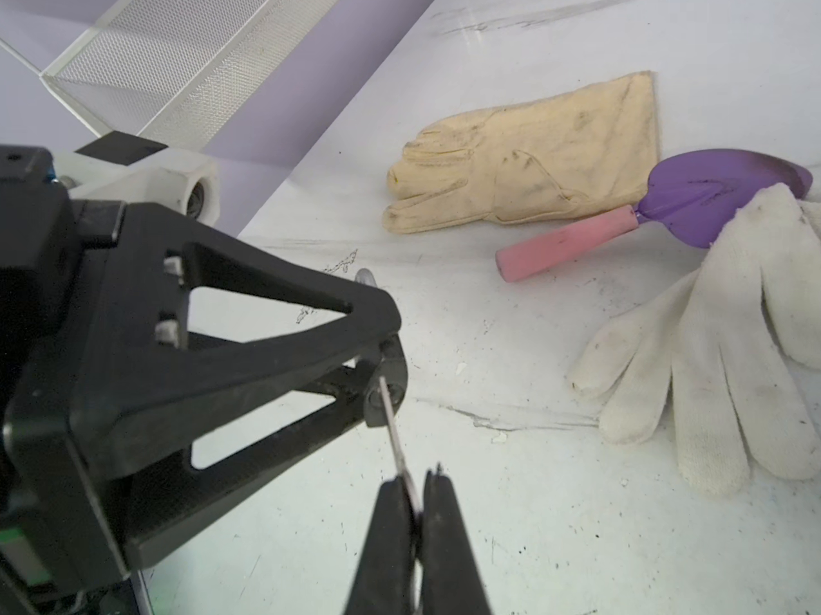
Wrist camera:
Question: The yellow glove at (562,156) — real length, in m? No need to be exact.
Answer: Approximately 0.23 m

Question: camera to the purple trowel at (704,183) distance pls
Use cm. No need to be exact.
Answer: Approximately 29 cm

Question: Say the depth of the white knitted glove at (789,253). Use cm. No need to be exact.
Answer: Approximately 25 cm

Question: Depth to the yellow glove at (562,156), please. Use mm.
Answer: Approximately 382 mm

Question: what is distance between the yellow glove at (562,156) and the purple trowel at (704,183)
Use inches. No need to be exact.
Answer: Approximately 5 in

